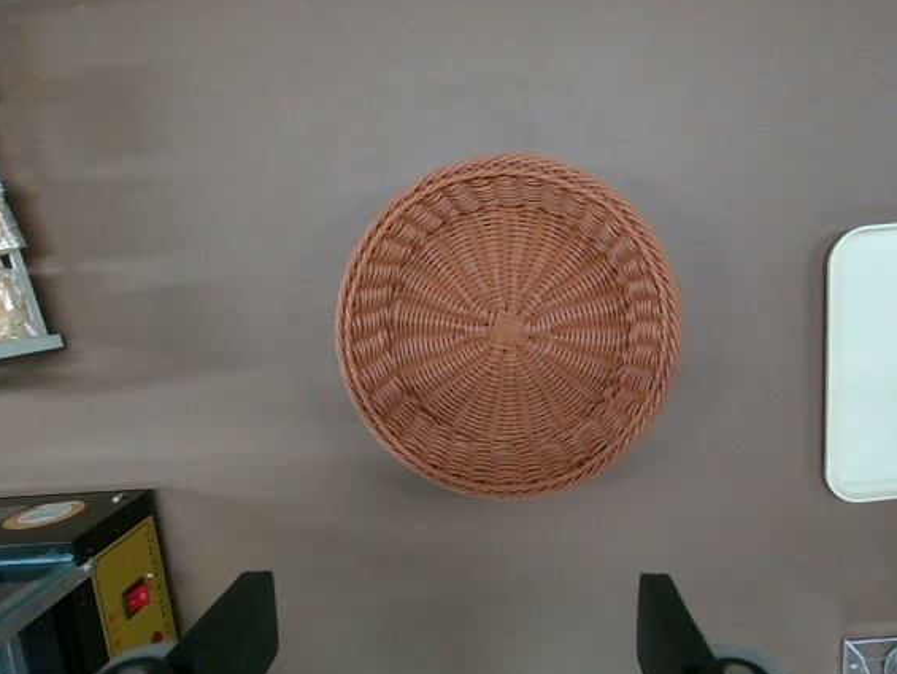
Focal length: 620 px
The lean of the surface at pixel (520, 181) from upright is 30 degrees.
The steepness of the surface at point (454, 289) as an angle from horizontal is 1 degree.
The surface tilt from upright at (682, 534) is 90 degrees.
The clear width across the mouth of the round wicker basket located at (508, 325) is 27.4 centimetres.
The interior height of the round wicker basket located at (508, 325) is 4.6 centimetres.
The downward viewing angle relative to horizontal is 81 degrees.
